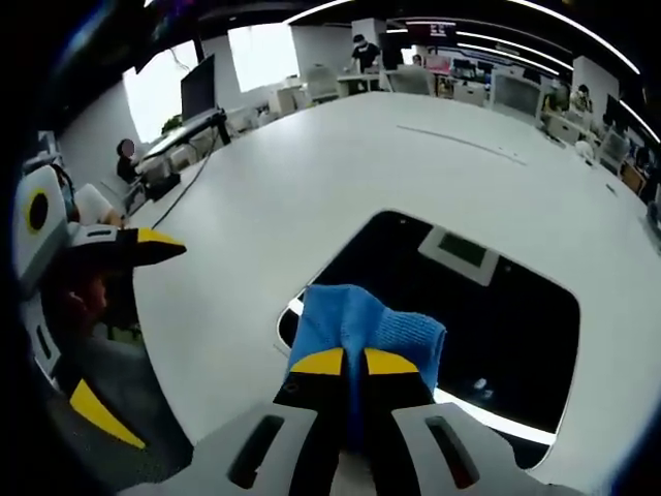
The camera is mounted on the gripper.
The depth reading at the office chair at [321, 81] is 2714 mm.
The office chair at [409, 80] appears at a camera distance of 1372 mm.
